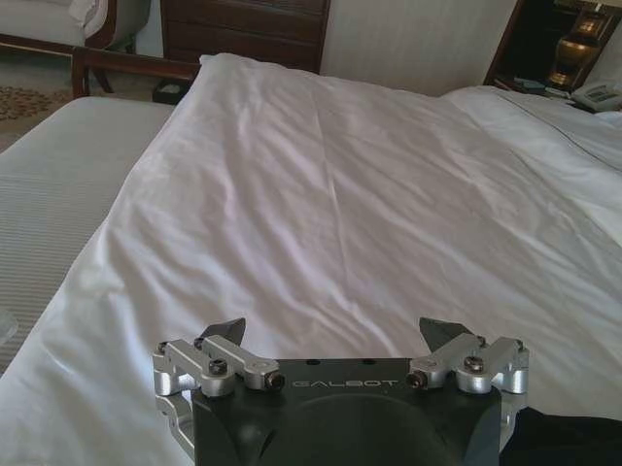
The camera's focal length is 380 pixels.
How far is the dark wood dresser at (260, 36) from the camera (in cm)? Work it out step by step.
Real size ≈ 115.1 cm
Edges: (163, 36), (324, 36)
Size in the image = 324 − 163 = 161 px
Distance from the camera = focal length × real size / size in the image = 380 × 115.1 / 161 = 271.7 cm
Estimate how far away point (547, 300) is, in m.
0.645
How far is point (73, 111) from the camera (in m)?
1.285
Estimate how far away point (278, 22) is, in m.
2.715
